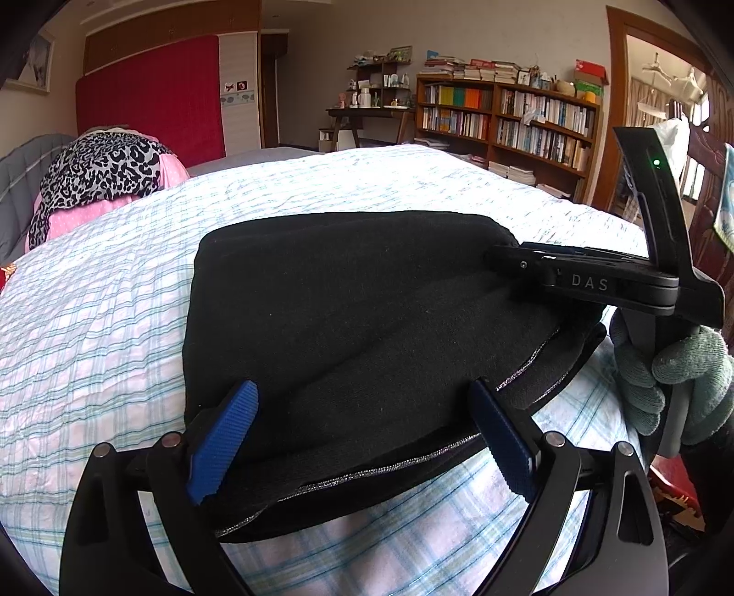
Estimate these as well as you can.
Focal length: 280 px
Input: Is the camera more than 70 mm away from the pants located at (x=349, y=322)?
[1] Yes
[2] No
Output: 1
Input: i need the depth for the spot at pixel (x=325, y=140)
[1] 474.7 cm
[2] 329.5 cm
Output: 2
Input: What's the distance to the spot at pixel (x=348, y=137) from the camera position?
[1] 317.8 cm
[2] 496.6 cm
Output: 1
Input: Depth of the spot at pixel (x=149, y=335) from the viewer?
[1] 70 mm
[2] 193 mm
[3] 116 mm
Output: 2
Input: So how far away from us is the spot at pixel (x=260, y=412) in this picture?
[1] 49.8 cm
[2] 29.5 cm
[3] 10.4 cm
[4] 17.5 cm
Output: 3
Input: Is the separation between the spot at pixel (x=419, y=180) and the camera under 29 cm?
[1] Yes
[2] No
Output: 2
